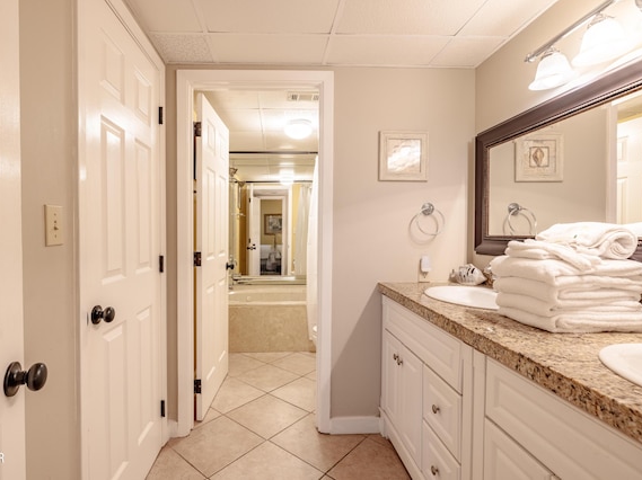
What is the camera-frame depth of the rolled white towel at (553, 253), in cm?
94.4
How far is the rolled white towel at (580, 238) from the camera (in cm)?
98.1
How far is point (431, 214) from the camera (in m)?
1.88
